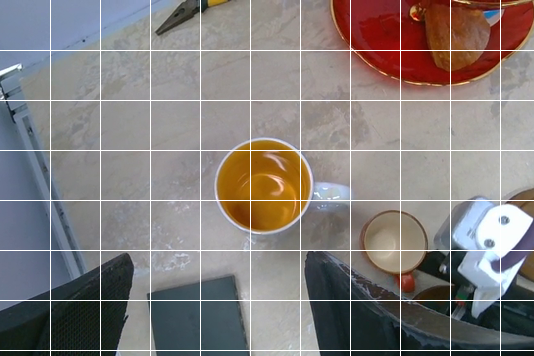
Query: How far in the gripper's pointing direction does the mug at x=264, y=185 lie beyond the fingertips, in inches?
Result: 9 inches
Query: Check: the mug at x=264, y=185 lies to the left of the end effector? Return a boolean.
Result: false
